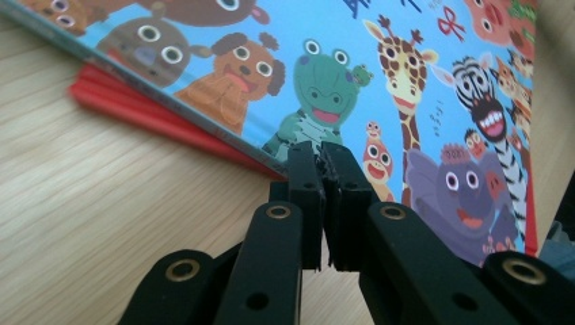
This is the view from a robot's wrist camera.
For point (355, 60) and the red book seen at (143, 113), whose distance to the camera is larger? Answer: Point (355, 60)
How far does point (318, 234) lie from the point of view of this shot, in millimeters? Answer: 77 millimeters
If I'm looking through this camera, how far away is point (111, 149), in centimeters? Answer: 10.2 centimeters
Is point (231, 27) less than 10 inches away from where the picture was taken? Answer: Yes
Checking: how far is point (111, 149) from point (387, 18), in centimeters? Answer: 15.7 centimeters
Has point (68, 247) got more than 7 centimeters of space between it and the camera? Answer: Yes
